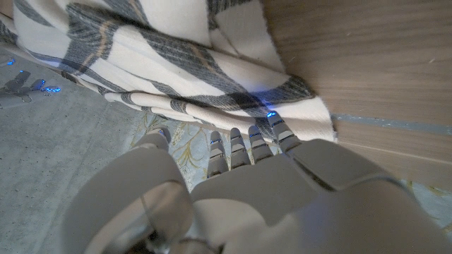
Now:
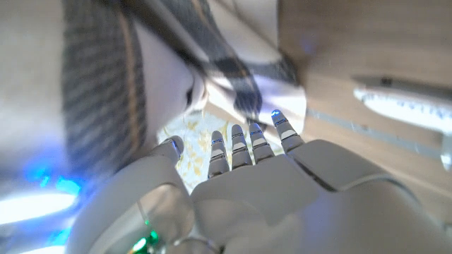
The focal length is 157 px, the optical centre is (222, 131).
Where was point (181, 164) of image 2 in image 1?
hidden
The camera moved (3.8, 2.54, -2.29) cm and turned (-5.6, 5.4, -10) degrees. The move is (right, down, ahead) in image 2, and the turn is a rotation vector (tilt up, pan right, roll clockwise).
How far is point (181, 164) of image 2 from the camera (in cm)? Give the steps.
Match in image 1: hidden, so can't triangulate
Depth ~ 57.3 cm
